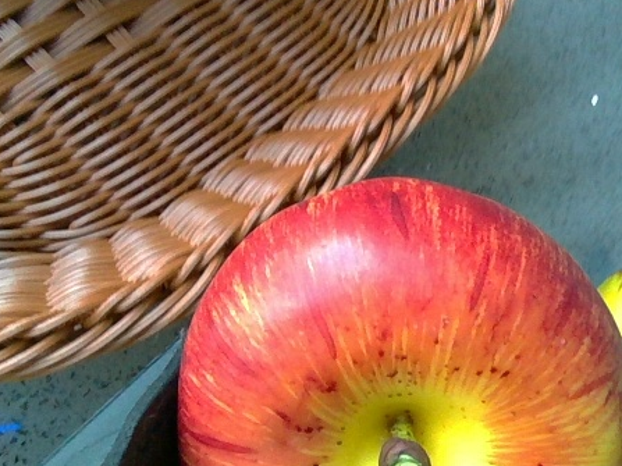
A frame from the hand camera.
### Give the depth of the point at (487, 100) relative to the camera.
About 11.7 inches.

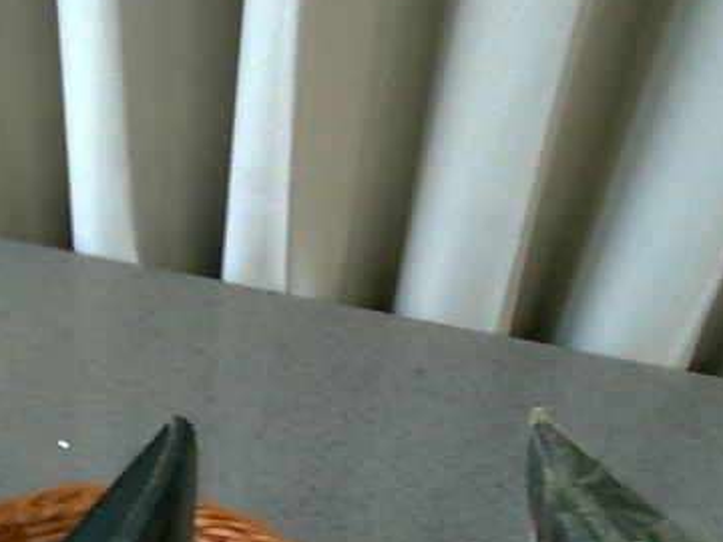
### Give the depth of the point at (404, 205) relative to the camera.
About 22.8 inches.

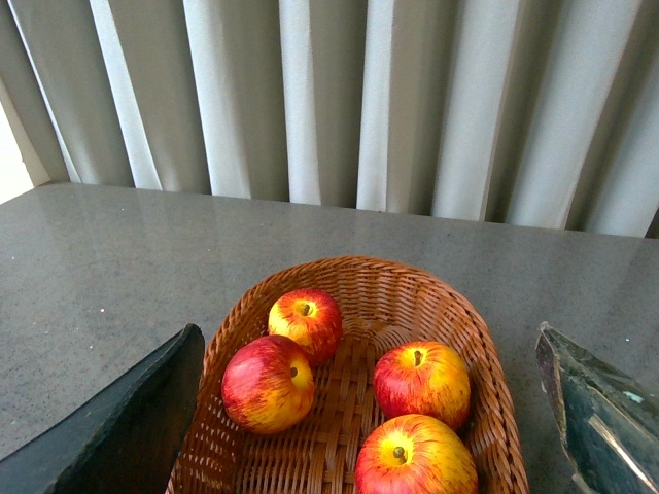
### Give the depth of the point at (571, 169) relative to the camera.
About 23.9 inches.

